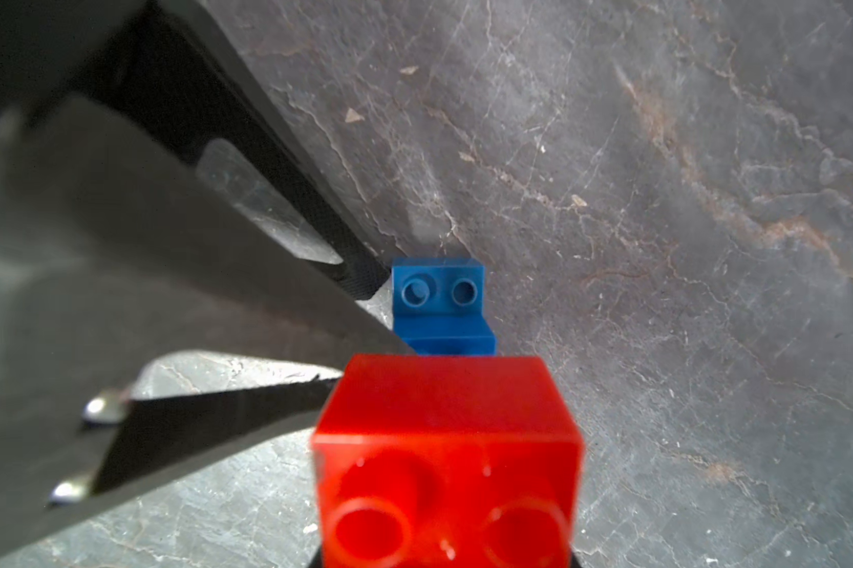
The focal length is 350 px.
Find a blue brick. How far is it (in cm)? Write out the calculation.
Pixel: (442, 304)
Endpoints: (393, 307), (483, 306)
Span in pixels = √((483 - 393)² + (307 - 306)²) = 90 px
True span ≈ 3.2 cm
Distance = focal length · true span / span in pixels = 350 · 3.2 / 90 = 12.4 cm
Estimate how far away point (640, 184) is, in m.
0.14
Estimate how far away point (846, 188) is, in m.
0.15
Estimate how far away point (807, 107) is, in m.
0.14
